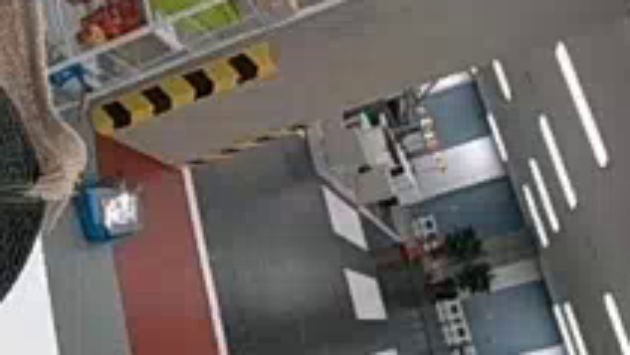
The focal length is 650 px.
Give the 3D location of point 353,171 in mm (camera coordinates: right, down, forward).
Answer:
(481, -73, 8516)

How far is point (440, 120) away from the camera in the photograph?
1204.8 centimetres

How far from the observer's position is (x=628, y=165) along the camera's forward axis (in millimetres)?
5572

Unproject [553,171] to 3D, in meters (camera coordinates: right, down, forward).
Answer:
(3.280, -0.077, 9.277)

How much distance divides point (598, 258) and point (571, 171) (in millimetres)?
1083

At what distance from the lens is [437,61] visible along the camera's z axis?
287.2 centimetres

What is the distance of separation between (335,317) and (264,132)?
296.6 centimetres

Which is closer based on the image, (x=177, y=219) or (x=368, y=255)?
(x=177, y=219)

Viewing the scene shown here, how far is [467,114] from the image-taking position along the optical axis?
1198.9 centimetres

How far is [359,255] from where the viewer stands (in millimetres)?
7761

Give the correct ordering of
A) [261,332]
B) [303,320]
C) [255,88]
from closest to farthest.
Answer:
[255,88], [261,332], [303,320]

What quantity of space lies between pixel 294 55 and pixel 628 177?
4209 mm

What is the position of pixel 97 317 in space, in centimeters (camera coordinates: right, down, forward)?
(-77.3, 49.7, 222.5)

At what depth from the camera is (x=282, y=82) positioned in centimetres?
268.2

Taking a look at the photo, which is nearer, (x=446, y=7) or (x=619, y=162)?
(x=446, y=7)

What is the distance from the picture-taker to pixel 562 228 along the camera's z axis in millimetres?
9535

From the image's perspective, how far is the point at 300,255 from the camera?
206.93 inches

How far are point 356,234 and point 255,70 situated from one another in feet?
18.77

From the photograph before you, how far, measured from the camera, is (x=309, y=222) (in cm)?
584.9

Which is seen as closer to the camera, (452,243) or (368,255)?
(368,255)

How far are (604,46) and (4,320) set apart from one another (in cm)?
529.6

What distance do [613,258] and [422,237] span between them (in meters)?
5.30

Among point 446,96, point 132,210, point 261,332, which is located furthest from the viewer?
point 446,96
